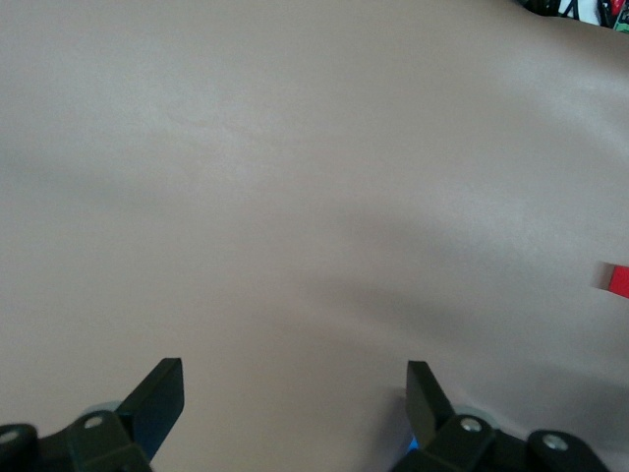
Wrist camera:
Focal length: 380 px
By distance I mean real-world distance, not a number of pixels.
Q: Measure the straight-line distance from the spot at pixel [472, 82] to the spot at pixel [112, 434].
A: 47.4 centimetres.
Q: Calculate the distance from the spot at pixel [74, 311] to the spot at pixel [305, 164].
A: 33.5 centimetres.
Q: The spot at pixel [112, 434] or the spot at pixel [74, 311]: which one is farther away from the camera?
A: The spot at pixel [74, 311].
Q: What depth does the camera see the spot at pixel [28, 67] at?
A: 41.7 centimetres.
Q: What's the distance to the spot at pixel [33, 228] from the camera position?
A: 44.7 centimetres.
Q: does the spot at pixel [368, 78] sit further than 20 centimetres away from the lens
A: Yes.
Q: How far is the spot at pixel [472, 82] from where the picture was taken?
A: 43.9 centimetres.
